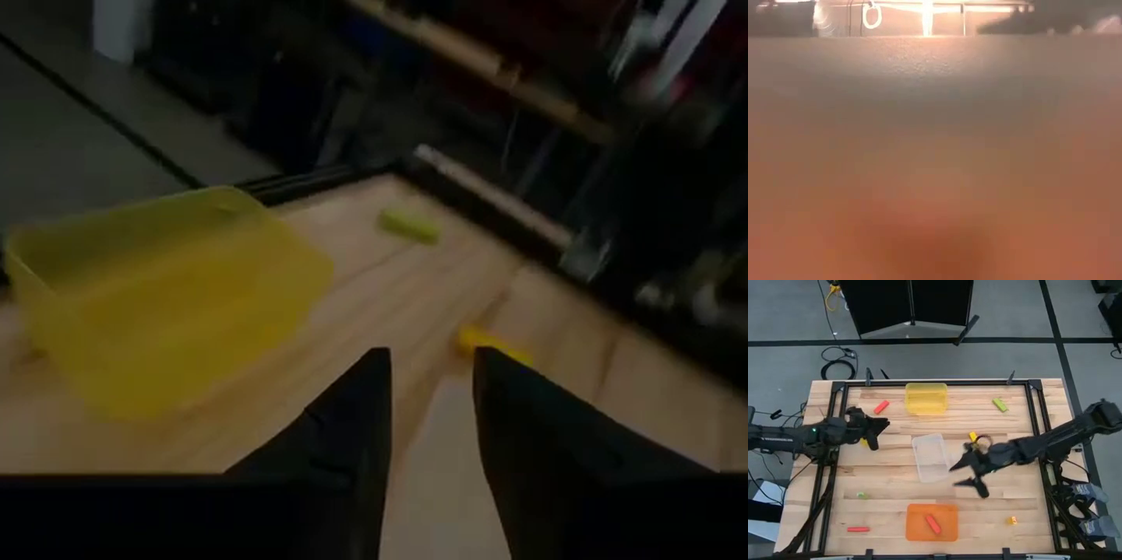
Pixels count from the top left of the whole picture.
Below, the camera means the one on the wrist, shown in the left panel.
Query: Identify whichever of point (559, 117) and the yellow tray at (166, 296) lies farther from the camera.
Result: point (559, 117)
Query: Tell me the distance between the camera and point (646, 286). Measure in mm.
Result: around 677 millimetres
Query: What depth does the camera see point (495, 157) at in mm?
Result: around 3242 millimetres
Query: For this photo, is the green block at (409, 229) or point (522, 93) closer to the camera?
Result: the green block at (409, 229)
Query: i need the depth for point (103, 133)
Measure in mm.
Result: around 2097 millimetres
Query: Figure out whether point (60, 348) or point (606, 347) is nearer the camera.
Result: point (60, 348)
